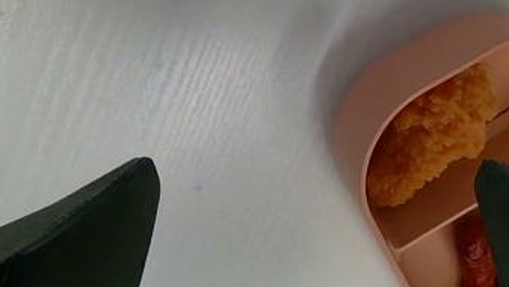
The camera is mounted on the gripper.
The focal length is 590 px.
Input: Does the end effector have to travel left to line up with the orange crumbed nugget seen at (429, 141)? Answer yes or no.
Output: No
Input: How far in front of the end effector tip, along its axis, is the orange crumbed nugget seen at (429, 141), in cm?
Output: ~4.6 cm
